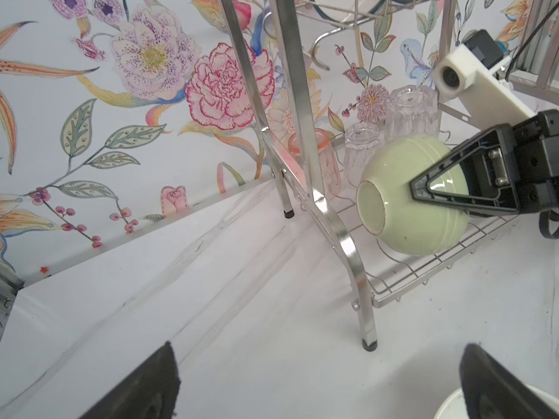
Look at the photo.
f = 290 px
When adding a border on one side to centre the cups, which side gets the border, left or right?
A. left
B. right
B. right
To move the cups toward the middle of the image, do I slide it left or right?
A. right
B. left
B. left
